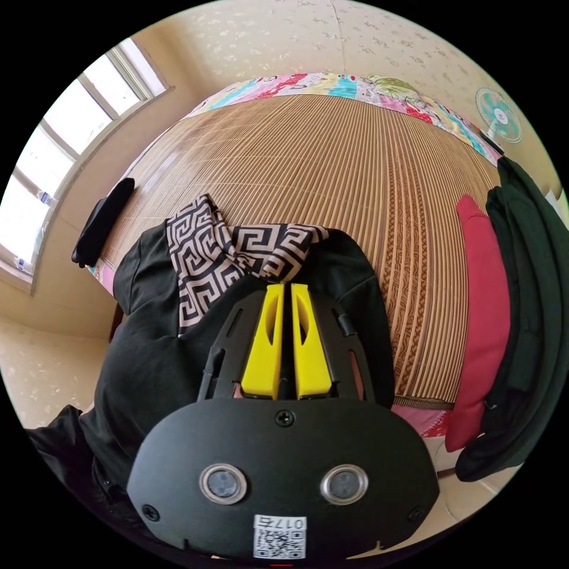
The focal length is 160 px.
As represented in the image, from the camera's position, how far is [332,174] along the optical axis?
25.0cm

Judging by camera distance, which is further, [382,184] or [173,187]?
[173,187]

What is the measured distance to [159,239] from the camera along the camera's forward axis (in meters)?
0.249

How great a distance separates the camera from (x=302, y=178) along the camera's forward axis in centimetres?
25.5

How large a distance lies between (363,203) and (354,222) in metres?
0.047

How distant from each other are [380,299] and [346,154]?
0.308 m

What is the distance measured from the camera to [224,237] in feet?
0.676

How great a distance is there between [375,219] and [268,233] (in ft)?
0.537

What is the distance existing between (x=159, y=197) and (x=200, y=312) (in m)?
0.399

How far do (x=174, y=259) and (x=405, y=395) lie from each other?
37.0cm

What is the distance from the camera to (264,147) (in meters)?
0.302

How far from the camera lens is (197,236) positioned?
0.219 m

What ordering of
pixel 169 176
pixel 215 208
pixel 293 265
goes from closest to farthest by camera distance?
pixel 293 265
pixel 215 208
pixel 169 176

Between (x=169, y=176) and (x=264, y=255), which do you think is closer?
(x=264, y=255)

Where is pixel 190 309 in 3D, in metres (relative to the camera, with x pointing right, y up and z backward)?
(-0.127, -0.024, -0.203)

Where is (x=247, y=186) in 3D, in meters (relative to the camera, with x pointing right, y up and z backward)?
(-0.069, 0.198, -0.271)

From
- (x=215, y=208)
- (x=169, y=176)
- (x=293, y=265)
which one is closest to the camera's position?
(x=293, y=265)

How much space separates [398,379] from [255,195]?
1.138 ft

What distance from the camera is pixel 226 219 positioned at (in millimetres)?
257

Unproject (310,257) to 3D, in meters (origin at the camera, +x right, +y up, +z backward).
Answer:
(0.031, 0.040, -0.191)

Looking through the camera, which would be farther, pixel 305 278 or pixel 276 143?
pixel 276 143

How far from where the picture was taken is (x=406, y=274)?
0.187 metres

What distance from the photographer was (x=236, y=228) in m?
0.213
